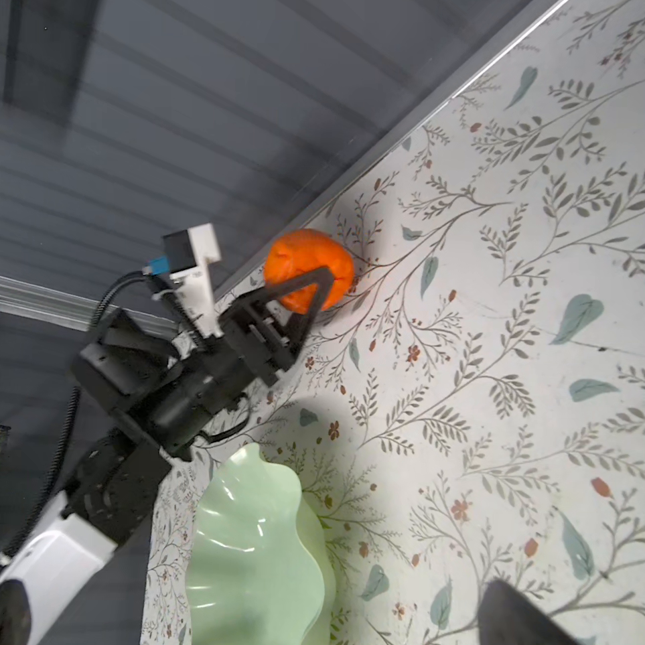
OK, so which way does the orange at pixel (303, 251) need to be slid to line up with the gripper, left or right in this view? Left.
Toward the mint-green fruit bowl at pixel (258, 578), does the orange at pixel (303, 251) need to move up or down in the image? Down.
